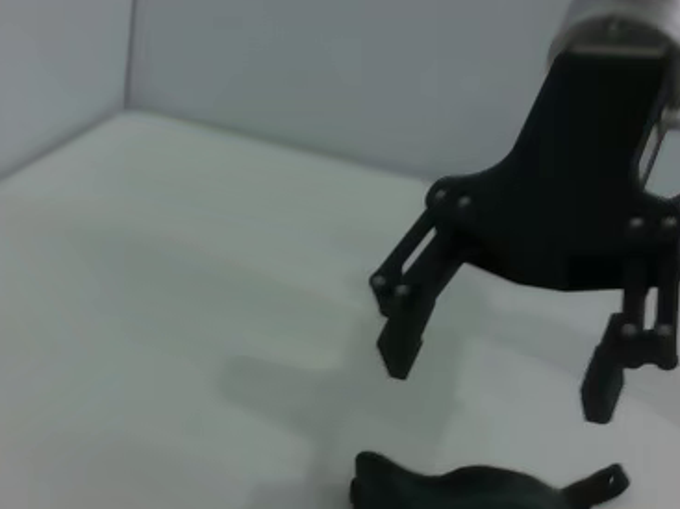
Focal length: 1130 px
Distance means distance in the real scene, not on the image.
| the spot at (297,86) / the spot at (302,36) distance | 41 mm |
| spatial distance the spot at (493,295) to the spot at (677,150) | 218 mm |
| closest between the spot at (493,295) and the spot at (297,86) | The spot at (493,295) |
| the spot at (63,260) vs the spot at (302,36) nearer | The spot at (63,260) |
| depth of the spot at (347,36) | 906 mm |
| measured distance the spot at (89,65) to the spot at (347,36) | 203 mm |
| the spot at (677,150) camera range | 886 mm |
